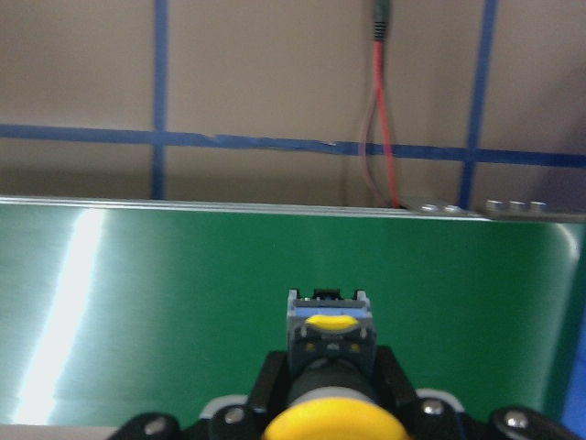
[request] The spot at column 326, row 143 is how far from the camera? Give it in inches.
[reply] 12.7
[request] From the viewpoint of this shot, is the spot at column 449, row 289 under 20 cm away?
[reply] no
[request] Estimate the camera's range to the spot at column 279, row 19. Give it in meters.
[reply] 0.304
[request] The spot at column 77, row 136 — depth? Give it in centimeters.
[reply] 31.6
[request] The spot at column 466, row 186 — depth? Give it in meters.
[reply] 0.331
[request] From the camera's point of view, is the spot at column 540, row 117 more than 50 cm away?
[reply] no
